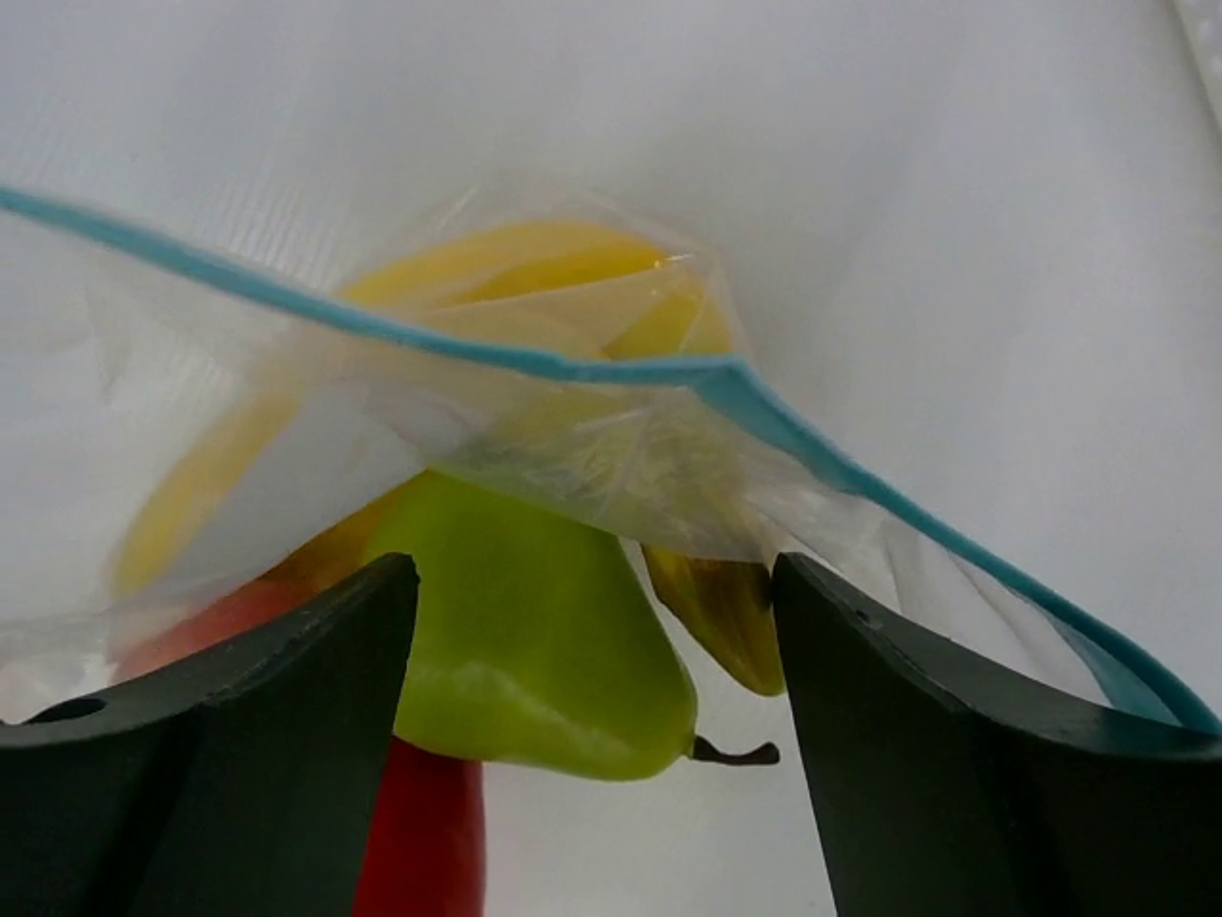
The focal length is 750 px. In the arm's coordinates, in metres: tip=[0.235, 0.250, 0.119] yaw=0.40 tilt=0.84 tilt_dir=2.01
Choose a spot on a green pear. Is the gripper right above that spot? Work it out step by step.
Green pear: at (535, 650)
Spot straight below the gripper: (597, 547)
Error right in the image ≈ -0.012 m
Error up in the image ≈ -0.021 m
Image right, in the arm's axes = (cos(yaw), sin(yaw)) = (cos(0.40), sin(0.40)) = (0.921, 0.389)
Image up, in the arm's axes = (-sin(yaw), cos(yaw)) = (-0.389, 0.921)
Move = error right × image right + error up × image up = -0.012 × (0.921, 0.389) + (-0.021) × (-0.389, 0.921) = (-0.003, -0.024) m
Goal = tip + move = (0.235, 0.250) + (-0.003, -0.024) = (0.232, 0.226) m
Distance to move = √((-0.003)² + (-0.024)²) = 0.024 m
Lined up (within 0.02 m)? 0.024 ≥ 0.02, so no
